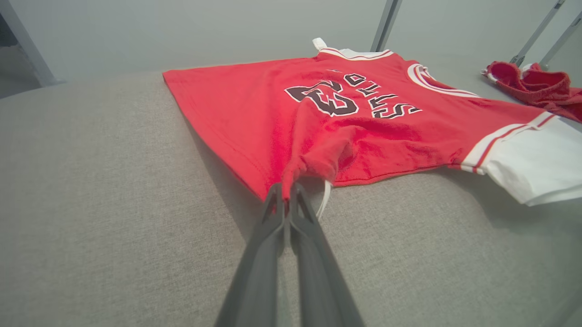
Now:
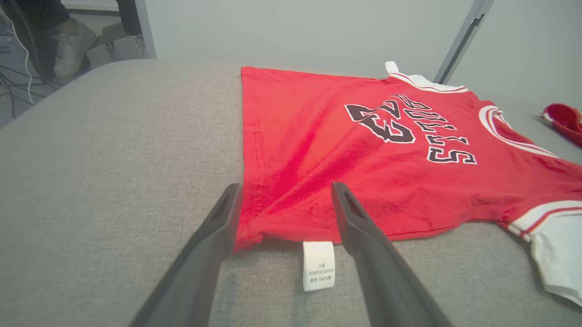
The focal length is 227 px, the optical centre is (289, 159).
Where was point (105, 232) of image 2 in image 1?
out of view
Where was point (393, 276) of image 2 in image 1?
on the gripper
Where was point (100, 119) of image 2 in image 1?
out of view
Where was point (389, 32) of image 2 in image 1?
out of view
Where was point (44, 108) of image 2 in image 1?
out of view
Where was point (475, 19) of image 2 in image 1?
out of view
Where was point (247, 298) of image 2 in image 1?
out of view
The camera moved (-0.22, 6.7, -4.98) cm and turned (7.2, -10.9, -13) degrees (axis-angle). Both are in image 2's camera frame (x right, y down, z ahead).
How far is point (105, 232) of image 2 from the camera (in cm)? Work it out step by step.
Same point in image 1: out of view, so can't triangulate
Depth ≈ 15.8 cm
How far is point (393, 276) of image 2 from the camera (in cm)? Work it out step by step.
Same point in image 1: it moves with the camera, so can't triangulate
Depth ≈ 6.1 cm
